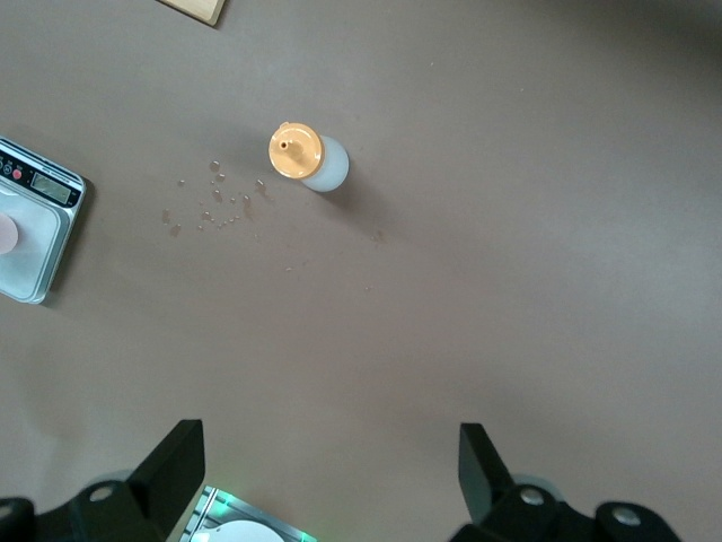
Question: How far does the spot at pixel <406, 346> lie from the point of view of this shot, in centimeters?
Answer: It's roughly 61.7 cm from the lens.

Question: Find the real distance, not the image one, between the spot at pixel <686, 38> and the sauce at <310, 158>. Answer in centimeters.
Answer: About 49.0 cm apart.

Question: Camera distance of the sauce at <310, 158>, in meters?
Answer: Estimated at 0.427 m.

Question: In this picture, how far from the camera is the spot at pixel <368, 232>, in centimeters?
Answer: That's 59.5 cm.

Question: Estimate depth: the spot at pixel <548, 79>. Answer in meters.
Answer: Roughly 0.547 m from the viewpoint.

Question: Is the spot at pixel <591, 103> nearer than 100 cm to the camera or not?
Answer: yes

